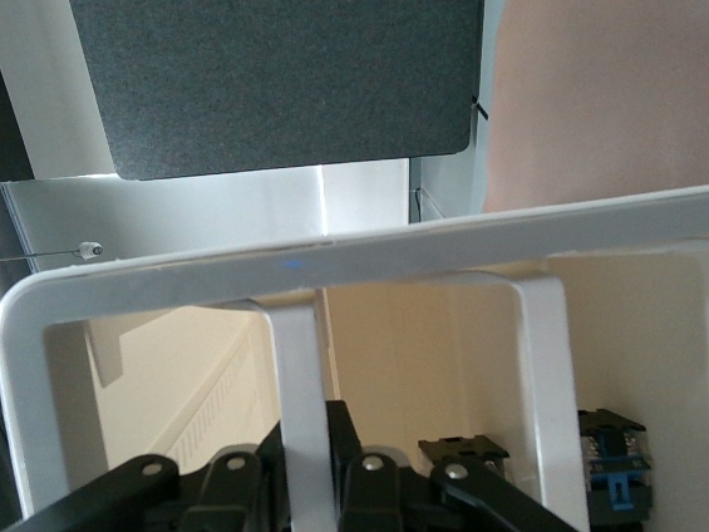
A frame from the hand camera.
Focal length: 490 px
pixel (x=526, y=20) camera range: 45.8 centimeters.
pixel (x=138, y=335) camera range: 17.5 centimeters.
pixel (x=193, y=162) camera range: 268.4 centimeters.
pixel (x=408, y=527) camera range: 8.9 centimeters.
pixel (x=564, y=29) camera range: 39.6 centimeters.
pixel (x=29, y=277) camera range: 11.3 centimeters.
